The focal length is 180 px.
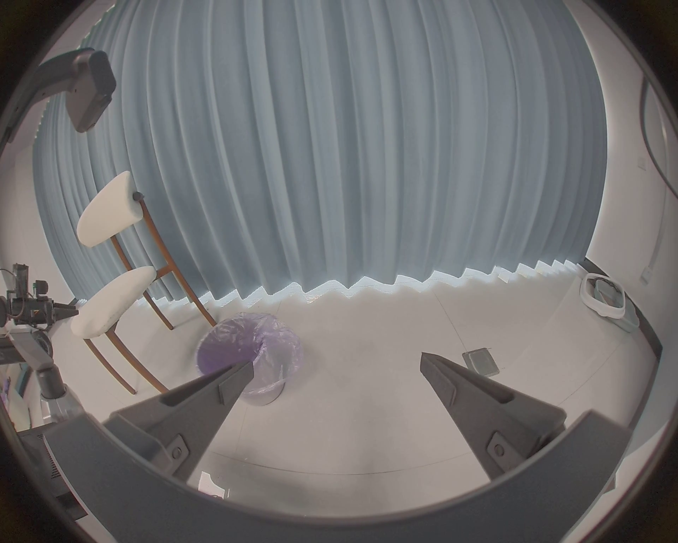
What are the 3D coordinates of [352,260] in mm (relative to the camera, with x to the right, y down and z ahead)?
(71, -55, 893)

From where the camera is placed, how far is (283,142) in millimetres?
601

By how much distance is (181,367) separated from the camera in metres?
0.556

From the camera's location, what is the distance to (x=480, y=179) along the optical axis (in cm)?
64.6

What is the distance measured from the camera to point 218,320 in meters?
0.810

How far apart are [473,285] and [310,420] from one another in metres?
1.020

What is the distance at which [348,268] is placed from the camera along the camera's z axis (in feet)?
2.971

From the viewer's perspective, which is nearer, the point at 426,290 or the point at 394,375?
the point at 394,375

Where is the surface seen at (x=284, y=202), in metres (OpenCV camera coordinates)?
(-0.225, -0.288, 0.722)

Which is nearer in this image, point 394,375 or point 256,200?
point 394,375

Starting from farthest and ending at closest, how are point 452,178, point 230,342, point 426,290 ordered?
1. point 426,290
2. point 452,178
3. point 230,342

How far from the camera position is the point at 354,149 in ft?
2.022

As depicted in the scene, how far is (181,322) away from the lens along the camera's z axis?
0.821m

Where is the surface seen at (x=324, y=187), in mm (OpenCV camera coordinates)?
(-54, -325, 677)

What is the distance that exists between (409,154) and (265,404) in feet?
3.354

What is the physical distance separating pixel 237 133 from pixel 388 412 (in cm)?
110.6

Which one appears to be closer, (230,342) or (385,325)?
(230,342)

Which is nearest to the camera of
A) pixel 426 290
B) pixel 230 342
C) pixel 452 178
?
pixel 230 342

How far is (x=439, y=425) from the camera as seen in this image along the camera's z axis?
0.387 metres

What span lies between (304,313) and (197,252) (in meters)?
0.668

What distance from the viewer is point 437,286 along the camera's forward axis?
90.3cm

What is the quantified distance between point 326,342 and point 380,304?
0.309 metres

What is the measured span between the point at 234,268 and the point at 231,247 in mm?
113
